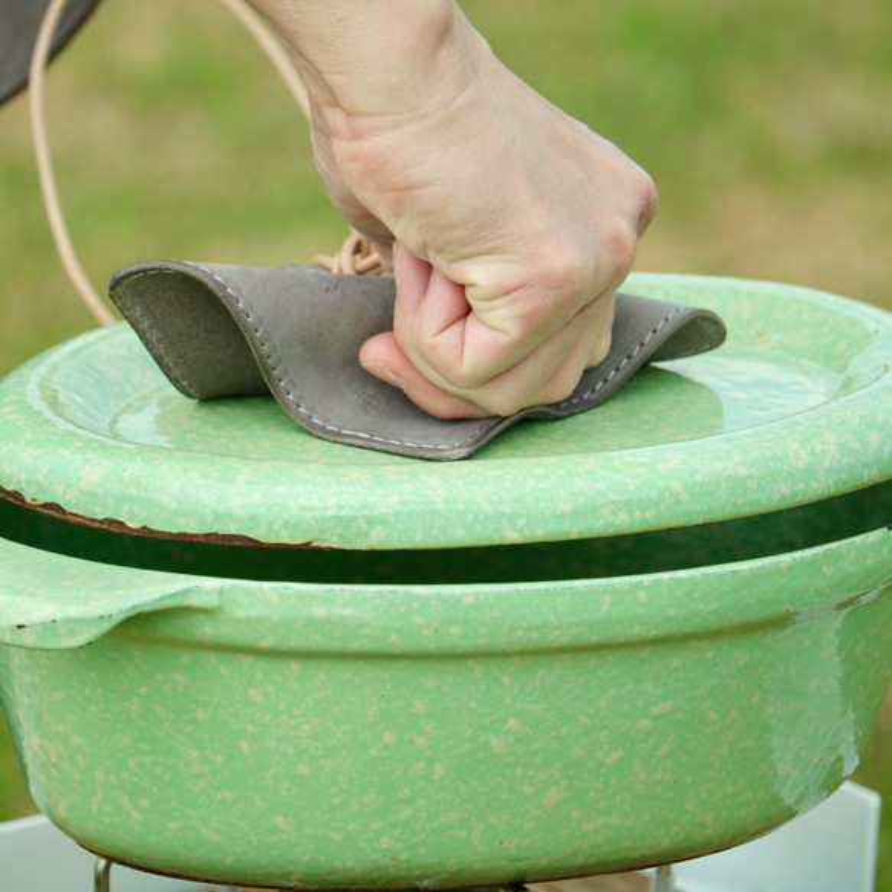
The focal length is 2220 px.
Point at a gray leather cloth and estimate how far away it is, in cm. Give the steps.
Position in the image: (331, 335)
Edges: (133, 326), (716, 345)
Size in pixels = √((716 − 133)² + (345 − 326)²) = 583 px
Actual size ≈ 19.5 cm
Distance from the camera = focal length × actual size ÷ size in pixels = 2220 × 19.5 ÷ 583 = 74.3 cm
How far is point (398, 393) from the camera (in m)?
0.752
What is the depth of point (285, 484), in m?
0.641
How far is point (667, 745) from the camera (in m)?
0.659
